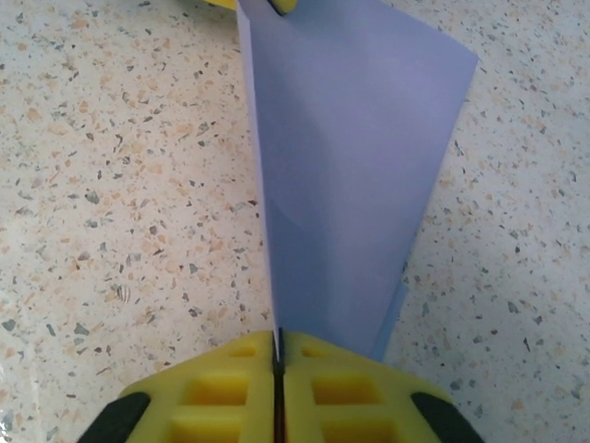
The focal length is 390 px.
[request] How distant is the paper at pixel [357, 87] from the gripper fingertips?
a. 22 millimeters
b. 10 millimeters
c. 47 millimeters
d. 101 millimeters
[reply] d
